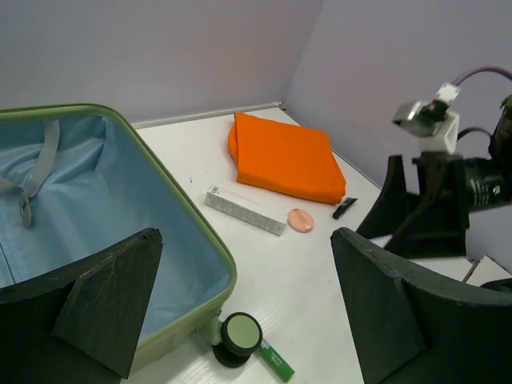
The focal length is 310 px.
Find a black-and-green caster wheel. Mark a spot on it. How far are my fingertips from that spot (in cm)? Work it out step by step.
Where the fingertips would meet: pixel (245, 230), depth: about 14.9 cm
Black-and-green caster wheel: pixel (241, 330), depth: about 40.5 cm
Ahead = object depth - fingertip depth = 40.5 - 14.9 = 25.6 cm
Right of the fingertips: about -1.6 cm
Down from the fingertips: about 15.7 cm
Distance = sqrt(ahead^2 + right^2 + down^2) = sqrt(25.6^2 + (-1.6)^2 + 15.7^2) = 30.1 cm
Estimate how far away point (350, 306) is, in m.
0.12
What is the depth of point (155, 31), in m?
0.62
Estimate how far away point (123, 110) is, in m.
0.70
